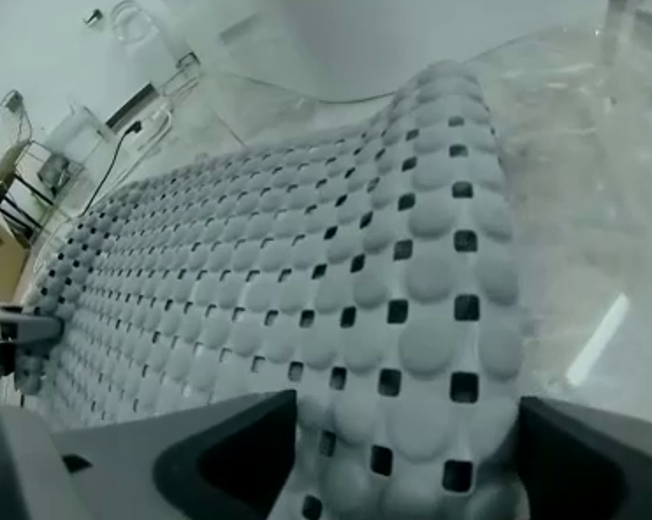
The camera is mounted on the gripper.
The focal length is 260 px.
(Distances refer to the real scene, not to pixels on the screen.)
[INFO] point (x=464, y=166) to point (x=394, y=136) dist: 6.8 cm
[INFO] point (x=394, y=136) camera distance: 16.7 cm
[INFO] point (x=443, y=433) or point (x=282, y=129) in front: Point (x=443, y=433)
[INFO] spatial distance point (x=443, y=433) to point (x=419, y=429): 0.9 cm
[INFO] depth separation point (x=464, y=166) to point (x=222, y=130): 29.4 cm
[INFO] 3D dist point (x=222, y=130) to point (x=624, y=176): 49.8 cm
